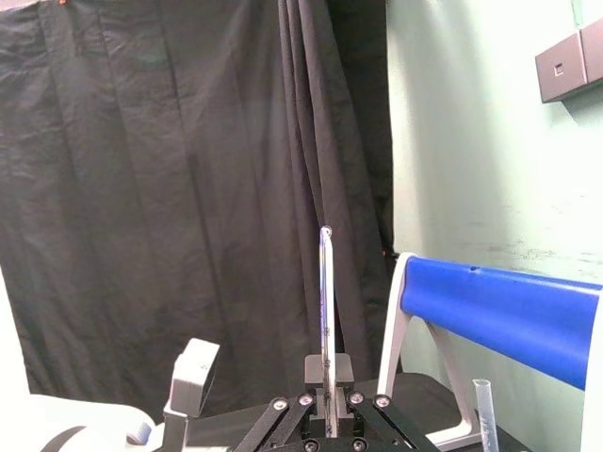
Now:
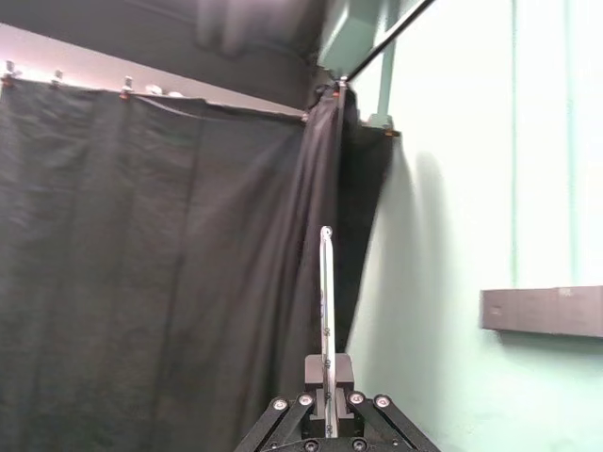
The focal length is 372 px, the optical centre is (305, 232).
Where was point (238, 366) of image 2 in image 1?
[286, 246]
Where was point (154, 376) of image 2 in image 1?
[209, 278]
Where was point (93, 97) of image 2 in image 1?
[34, 14]
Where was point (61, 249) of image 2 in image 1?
[74, 187]
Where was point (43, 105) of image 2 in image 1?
out of view
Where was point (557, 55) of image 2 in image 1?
out of view
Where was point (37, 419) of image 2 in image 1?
[123, 342]
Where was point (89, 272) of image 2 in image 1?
[110, 201]
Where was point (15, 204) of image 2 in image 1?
[13, 159]
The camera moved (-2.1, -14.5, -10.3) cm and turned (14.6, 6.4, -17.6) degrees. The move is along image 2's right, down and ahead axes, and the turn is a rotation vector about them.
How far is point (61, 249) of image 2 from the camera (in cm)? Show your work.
Same point in image 1: (74, 187)
Lens distortion: small
Corrected for the turn = (74, 187) rotated by (-14.6, -6.4, 17.6) degrees = (31, 203)
Disparity in y = 203 - 249 = -46 px
Pixels from centre = 203 - 232 = -29 px
Depth = (focal length * move down - pixels from centre * move ahead) / disparity = (372 * (-14.5) - (-29) * (-10.3)) / (-46) = (-5394 - 298.7) / (-46) = -5692.7 / (-46) = 123.8 cm
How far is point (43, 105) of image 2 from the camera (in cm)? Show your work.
Same point in image 1: out of view, so can't triangulate
Depth by eye ≈ 134.1 cm
